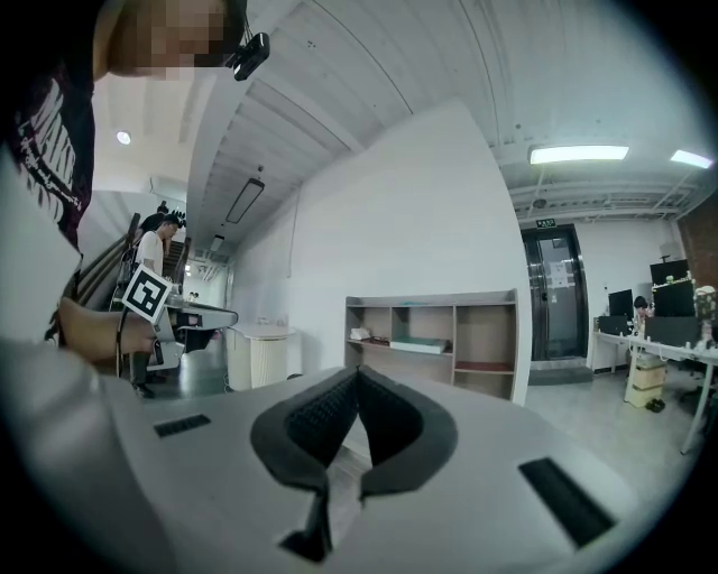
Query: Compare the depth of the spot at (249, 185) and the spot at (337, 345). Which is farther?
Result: The spot at (249, 185)
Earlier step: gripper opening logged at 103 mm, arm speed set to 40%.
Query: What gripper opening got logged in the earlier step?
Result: 103 mm
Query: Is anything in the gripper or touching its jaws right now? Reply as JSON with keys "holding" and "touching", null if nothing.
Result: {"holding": null, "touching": null}
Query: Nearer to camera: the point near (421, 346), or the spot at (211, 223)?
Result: The point near (421, 346)
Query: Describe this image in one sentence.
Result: A fisheye view from a gripper with black jaws shows a bright office with a low open shelf against a white wall, desks with monitors on the right, and people on the left.
